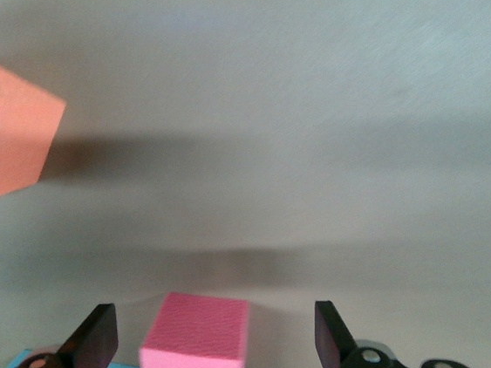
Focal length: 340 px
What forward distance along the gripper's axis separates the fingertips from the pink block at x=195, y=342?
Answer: About 2.9 cm
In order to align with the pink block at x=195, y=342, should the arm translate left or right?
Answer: Left
